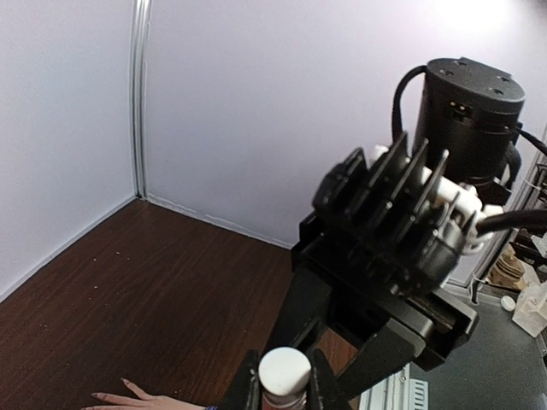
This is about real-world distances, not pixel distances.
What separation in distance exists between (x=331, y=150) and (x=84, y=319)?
61.3 centimetres

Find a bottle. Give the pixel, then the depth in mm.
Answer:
[285, 376], 74 mm

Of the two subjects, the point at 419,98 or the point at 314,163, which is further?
the point at 314,163

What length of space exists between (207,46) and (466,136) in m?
0.653

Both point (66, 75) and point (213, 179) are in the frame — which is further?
point (213, 179)

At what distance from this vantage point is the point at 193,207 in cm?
81.3

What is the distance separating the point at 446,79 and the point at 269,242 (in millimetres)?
637

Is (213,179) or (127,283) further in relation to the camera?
(213,179)

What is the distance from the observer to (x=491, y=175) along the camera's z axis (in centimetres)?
12.7

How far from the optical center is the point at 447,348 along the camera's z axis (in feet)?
0.359

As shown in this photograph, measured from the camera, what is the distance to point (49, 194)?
510 mm

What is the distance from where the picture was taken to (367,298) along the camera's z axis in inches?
4.54

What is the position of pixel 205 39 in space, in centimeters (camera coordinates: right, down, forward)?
(-18.0, -41.4, 58.5)

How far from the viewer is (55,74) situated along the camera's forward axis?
1.429ft

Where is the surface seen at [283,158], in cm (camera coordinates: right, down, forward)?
(0.5, -12.8, 66.2)

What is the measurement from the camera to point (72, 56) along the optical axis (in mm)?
457

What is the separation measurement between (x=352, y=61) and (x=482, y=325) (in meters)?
0.677

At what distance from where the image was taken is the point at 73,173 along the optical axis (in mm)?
572
